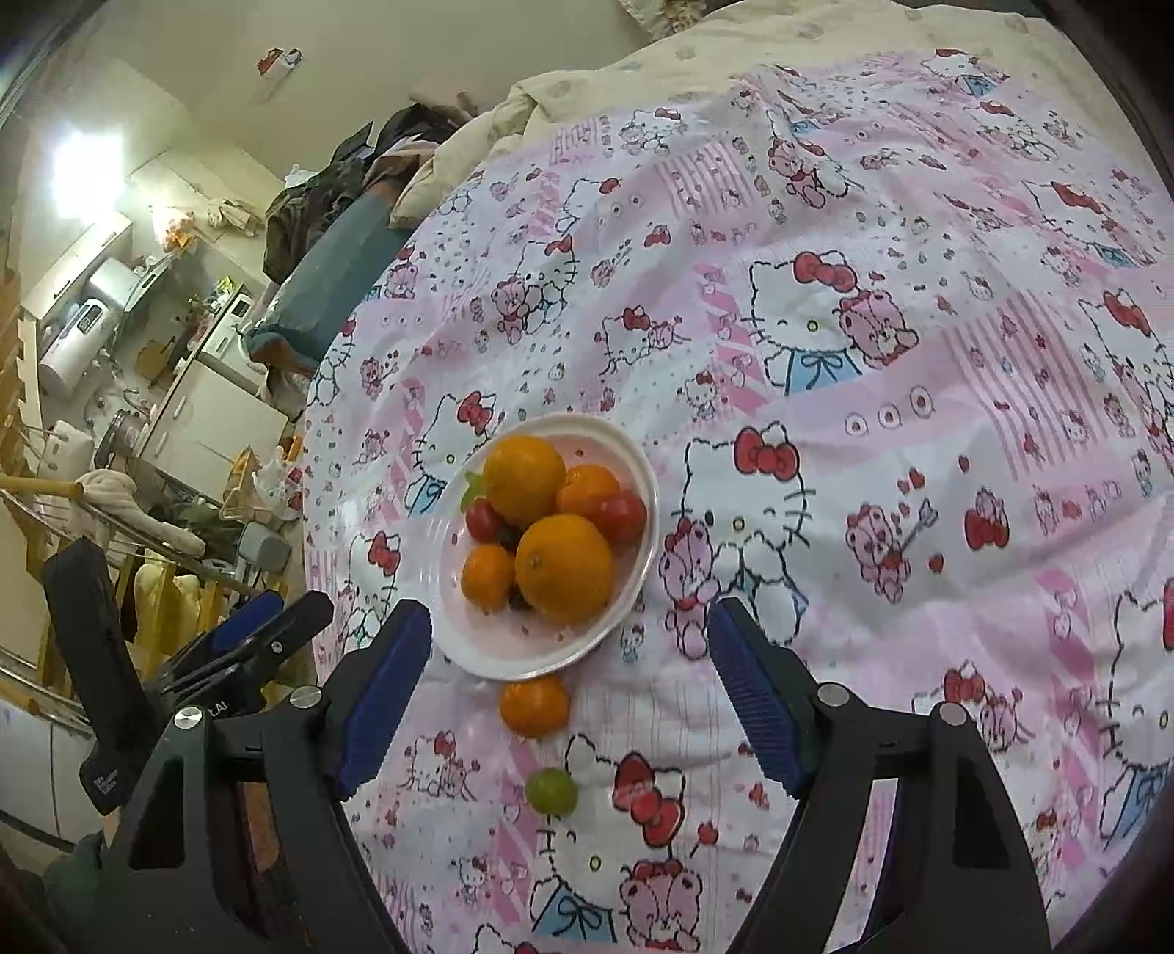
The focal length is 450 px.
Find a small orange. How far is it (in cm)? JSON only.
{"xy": [486, 574], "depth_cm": 30.0}
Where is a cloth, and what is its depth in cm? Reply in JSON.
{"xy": [952, 521], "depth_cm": 16.6}
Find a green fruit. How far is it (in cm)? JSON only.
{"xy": [552, 793], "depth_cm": 21.7}
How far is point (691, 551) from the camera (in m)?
0.253
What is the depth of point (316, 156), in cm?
109.1
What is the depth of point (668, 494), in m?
0.280
